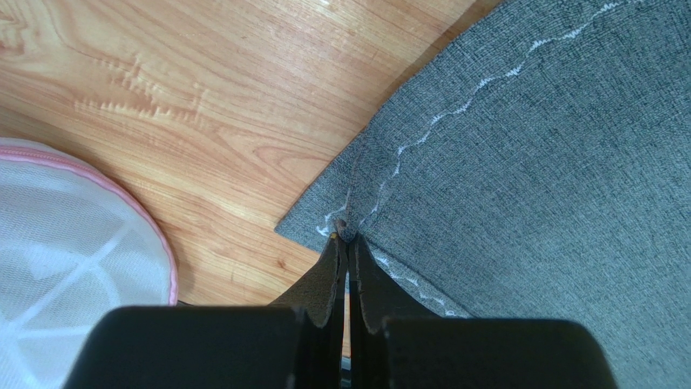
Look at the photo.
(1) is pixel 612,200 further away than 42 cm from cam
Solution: No.
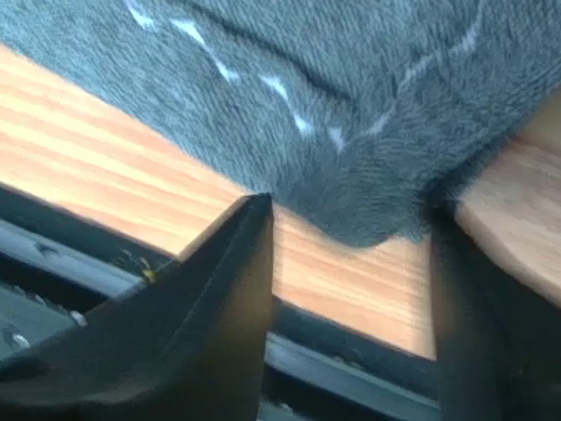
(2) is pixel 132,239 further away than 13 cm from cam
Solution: Yes.
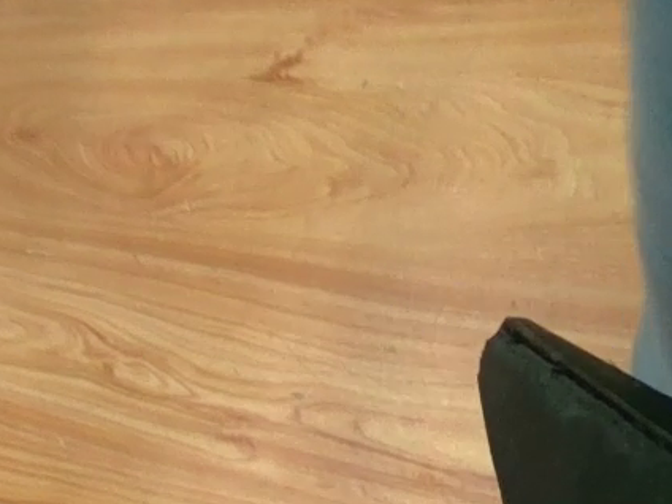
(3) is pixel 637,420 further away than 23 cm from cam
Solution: No.
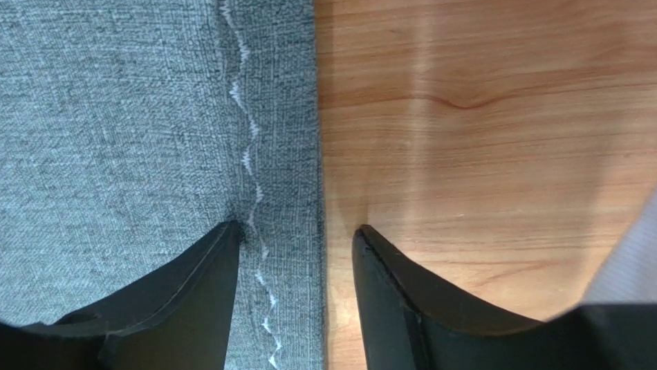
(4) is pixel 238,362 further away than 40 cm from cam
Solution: No.
